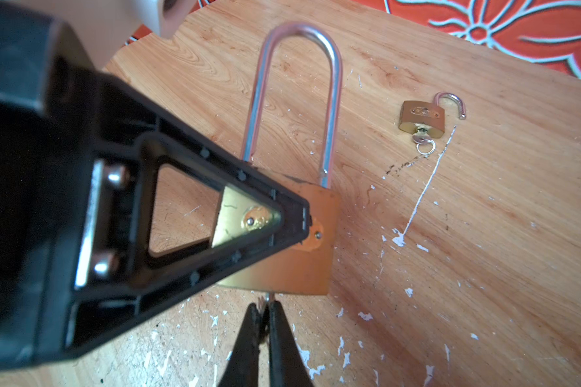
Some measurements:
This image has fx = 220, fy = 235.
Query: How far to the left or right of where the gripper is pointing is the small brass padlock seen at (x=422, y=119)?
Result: 19.6 cm right
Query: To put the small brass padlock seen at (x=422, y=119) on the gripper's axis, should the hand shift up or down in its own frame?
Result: up
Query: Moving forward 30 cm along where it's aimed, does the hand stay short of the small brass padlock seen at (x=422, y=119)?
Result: no
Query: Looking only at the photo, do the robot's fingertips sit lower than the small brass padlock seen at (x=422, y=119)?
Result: yes
